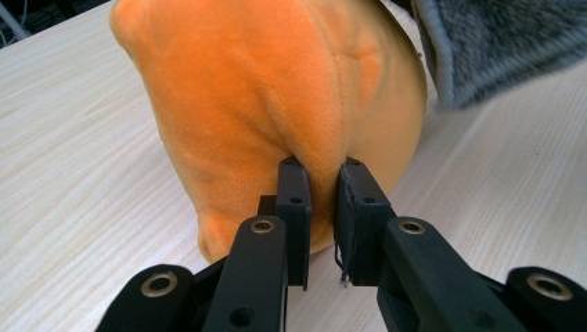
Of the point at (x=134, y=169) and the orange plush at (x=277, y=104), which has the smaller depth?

the orange plush at (x=277, y=104)

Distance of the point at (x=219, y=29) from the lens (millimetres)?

100 millimetres

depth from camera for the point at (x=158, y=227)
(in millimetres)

177 millimetres

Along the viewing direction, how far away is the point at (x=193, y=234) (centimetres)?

17.4 centimetres

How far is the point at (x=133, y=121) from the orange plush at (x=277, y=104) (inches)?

7.1 inches

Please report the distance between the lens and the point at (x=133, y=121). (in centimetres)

23.2 centimetres

